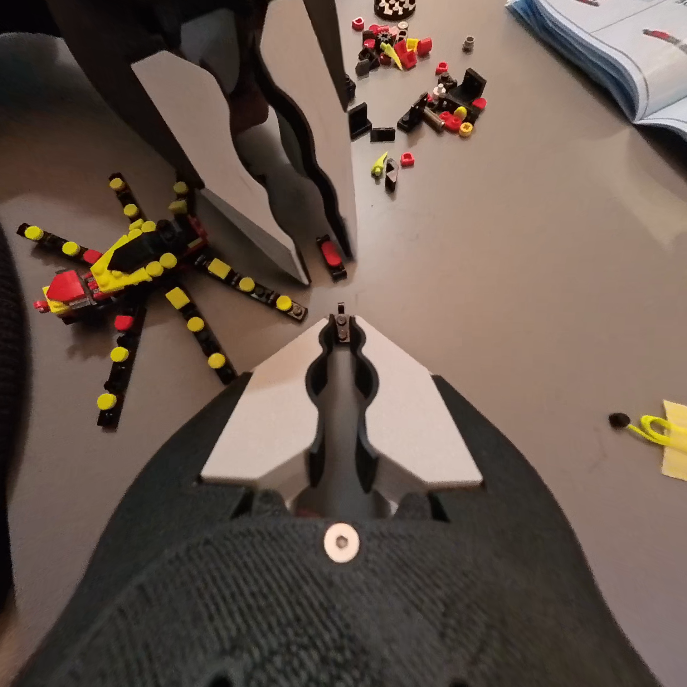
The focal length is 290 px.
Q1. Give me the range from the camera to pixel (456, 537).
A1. 51 mm

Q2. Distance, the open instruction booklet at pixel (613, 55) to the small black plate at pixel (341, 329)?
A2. 239 mm

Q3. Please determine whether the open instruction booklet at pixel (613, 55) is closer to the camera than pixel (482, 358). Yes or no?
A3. no

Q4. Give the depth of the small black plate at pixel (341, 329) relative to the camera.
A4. 153 mm

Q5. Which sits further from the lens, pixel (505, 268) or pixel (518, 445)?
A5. pixel (505, 268)

